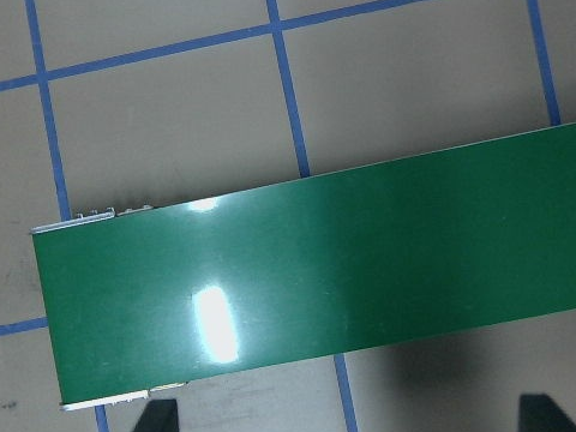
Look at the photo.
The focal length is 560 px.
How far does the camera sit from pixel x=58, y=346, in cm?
Approx. 48.6cm.
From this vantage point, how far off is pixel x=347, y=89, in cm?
Approx. 53.2cm.
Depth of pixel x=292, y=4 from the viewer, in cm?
Approx. 53.7cm.
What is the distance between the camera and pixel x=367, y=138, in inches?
Approx. 20.9in.
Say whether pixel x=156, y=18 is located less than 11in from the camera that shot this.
No.
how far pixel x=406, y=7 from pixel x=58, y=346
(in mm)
Approx. 443mm.
